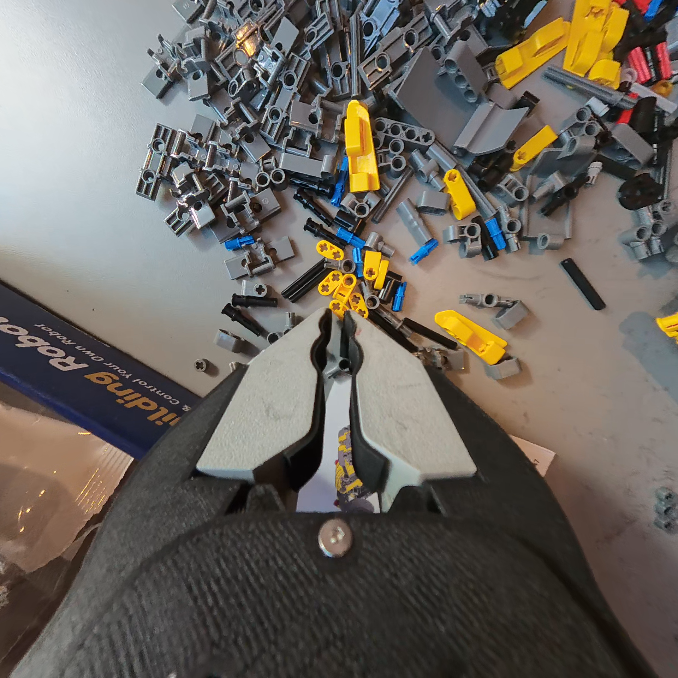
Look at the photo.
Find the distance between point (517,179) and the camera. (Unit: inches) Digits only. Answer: 5.7
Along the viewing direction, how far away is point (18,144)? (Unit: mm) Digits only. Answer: 160
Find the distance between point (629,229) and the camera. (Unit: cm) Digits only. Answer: 14.6
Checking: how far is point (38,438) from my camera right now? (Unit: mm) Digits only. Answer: 108
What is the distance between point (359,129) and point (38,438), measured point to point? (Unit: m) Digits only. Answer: 0.187
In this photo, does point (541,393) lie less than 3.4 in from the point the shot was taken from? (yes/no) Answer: no
